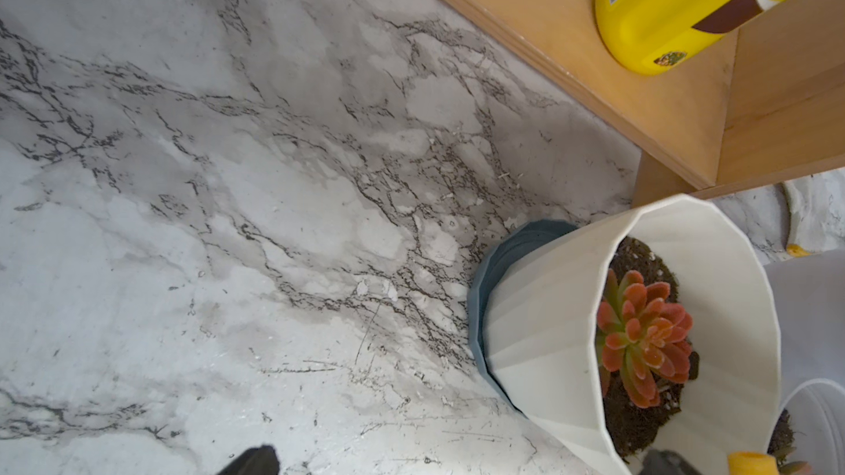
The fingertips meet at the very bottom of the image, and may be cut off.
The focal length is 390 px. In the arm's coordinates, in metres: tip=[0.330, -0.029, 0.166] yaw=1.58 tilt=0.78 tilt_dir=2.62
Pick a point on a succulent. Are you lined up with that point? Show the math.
Succulent: pixel (644, 324)
Going straight down, the gripper lands at: (342, 384)
Error right in the image ≈ 0.126 m
Error up in the image ≈ 0.032 m
Image right, in the arm's axes = (cos(yaw), sin(yaw)) = (cos(1.58), sin(1.58)) = (-0.009, 1.000)
Image up, in the arm's axes = (-sin(yaw), cos(yaw)) = (-1.000, -0.009)
Move = error right · image right + error up · image up = 0.126 · (-0.009, 1.000) + 0.032 · (-1.000, -0.009) = (-0.033, 0.126) m
New position = tip + move = (0.330, -0.029) + (-0.033, 0.126) = (0.297, 0.097) m
Length of the move = √((-0.033)² + 0.126²) = 0.130 m
Lined up (within 0.02 m)? 0.130 ≥ 0.02, so no
